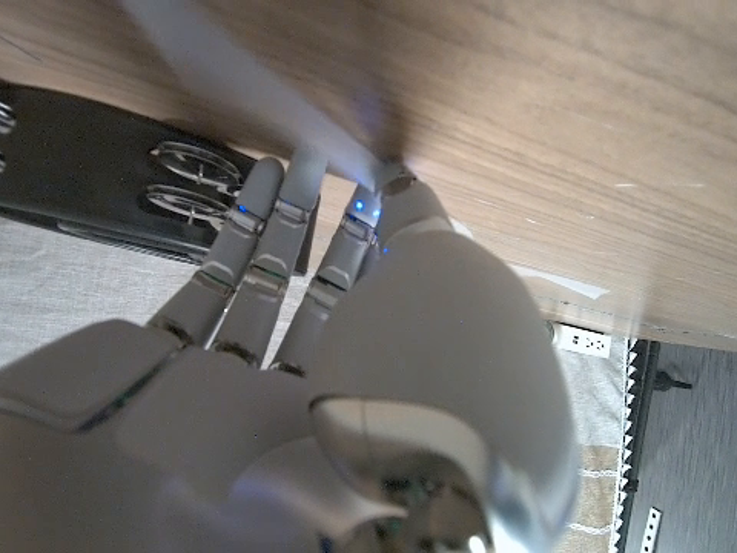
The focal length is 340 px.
Question: Is it the point at [329, 112] or the point at [605, 205] that's farther from the camera?
Answer: The point at [605, 205]

Question: Estimate the distance from the camera to the dispenser at [72, 160].
Answer: About 0.136 m

Question: Give me the difference in range between the point at [128, 163] and the point at [616, 112], the first being farther.
Answer: About 0.045 m

Question: Give the depth of the point at [142, 177] relative to the camera.
Answer: About 0.146 m

Question: I'd like the distance from the camera to the point at [439, 57].
Answer: About 0.088 m

Question: Find the depth of the point at [458, 444].
Answer: About 0.044 m

Question: What is the distance between the dispenser at [72, 160] and the point at [439, 57], measured point to point?
Answer: About 0.152 m

